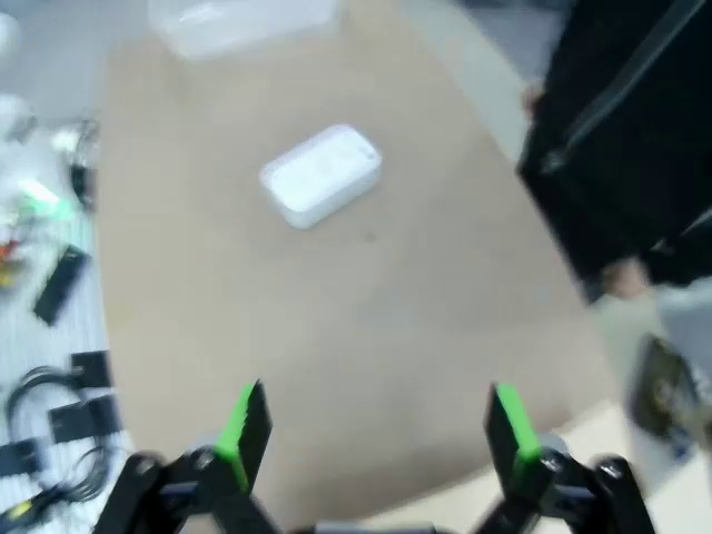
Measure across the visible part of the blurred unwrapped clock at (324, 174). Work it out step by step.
Actual size ≈ 9.4 cm
Opposite edges: (304, 142), (344, 205)
Size in pixels = √((344 - 304)² + (205 - 142)²) = 75 px
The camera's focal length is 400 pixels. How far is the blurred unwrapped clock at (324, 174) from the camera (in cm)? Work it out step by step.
Depth = focal length × actual size / size in pixels = 400 × 9.4 / 75 = 50.1 cm
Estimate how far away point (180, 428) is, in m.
0.403
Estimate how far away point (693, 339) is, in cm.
136.3
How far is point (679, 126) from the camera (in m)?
0.343
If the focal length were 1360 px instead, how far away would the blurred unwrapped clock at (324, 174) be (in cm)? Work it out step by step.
Depth = focal length × actual size / size in pixels = 1360 × 9.4 / 75 = 170.5 cm
